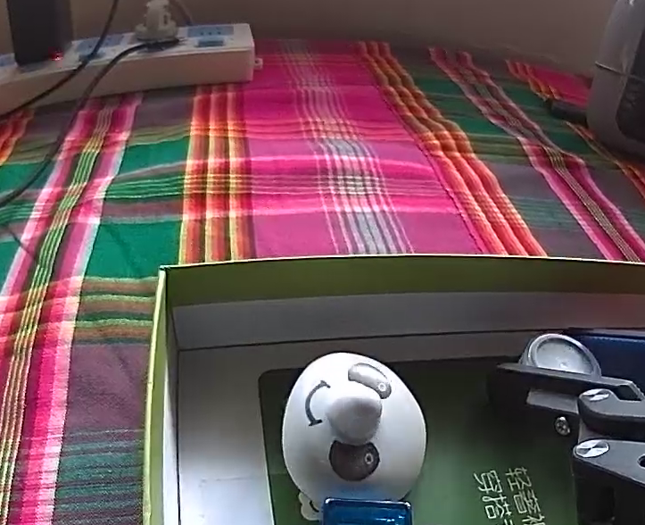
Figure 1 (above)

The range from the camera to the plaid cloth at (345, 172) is 27.0cm.
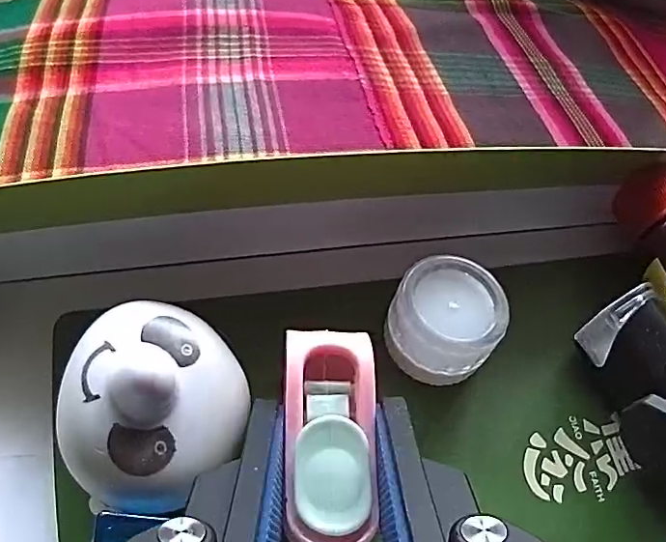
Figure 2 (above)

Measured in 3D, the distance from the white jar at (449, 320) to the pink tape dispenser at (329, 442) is 4.2cm.
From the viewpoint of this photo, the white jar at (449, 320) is 13.2cm away.
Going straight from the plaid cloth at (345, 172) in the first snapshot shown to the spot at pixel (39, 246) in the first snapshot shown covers 14.6cm.
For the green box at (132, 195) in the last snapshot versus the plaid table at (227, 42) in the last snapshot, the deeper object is the plaid table.
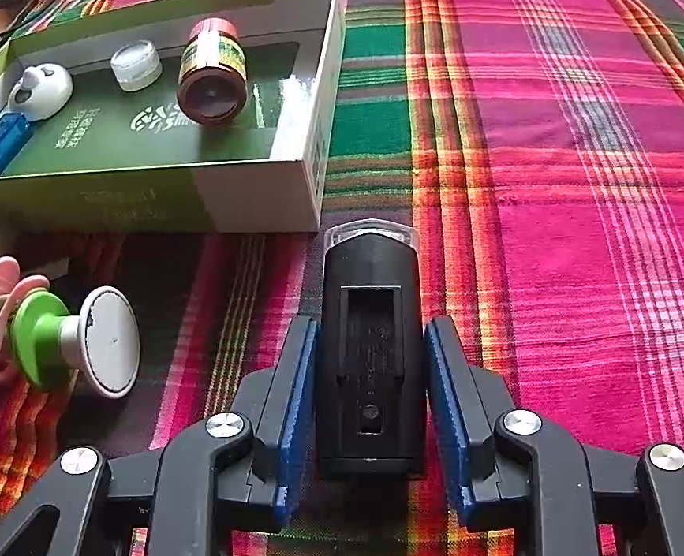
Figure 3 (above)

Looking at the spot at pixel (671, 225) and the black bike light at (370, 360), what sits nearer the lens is the black bike light at (370, 360).
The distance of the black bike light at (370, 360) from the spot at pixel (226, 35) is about 17.3cm.
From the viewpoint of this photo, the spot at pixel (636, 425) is 11.7cm away.
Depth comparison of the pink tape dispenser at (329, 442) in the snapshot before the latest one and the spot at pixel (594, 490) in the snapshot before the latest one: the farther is the spot at pixel (594, 490) in the snapshot before the latest one.
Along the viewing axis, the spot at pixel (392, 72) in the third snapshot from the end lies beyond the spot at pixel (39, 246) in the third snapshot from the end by 19.7cm.
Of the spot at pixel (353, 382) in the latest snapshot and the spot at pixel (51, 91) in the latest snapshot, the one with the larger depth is the spot at pixel (51, 91) in the latest snapshot.
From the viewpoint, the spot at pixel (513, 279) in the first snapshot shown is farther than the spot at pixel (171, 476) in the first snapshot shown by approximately 4.8cm.
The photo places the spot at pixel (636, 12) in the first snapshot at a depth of 30.5cm.
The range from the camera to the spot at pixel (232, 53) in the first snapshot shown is 35.3cm.
